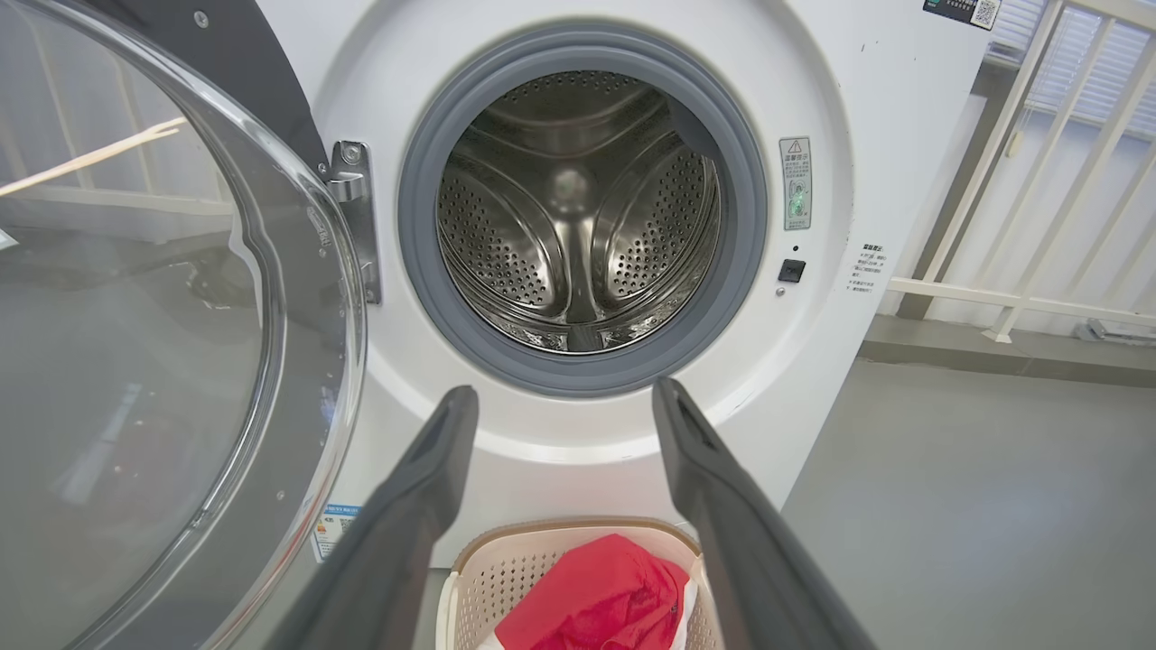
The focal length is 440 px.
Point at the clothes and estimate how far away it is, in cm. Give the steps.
Location: (595, 595)
Edge pixels: (529, 591), (685, 591)
Size in pixels = 685 − 529 = 156 px
Actual size ≈ 15.2 cm
Depth = focal length × actual size ÷ size in pixels = 440 × 15.2 ÷ 156 = 42.9 cm
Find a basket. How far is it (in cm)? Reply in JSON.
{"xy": [560, 524], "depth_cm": 48.6}
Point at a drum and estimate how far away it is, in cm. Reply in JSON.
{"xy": [578, 207], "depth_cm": 66.3}
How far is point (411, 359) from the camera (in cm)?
42.3
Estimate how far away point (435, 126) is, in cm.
33.3
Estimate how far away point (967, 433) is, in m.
0.992
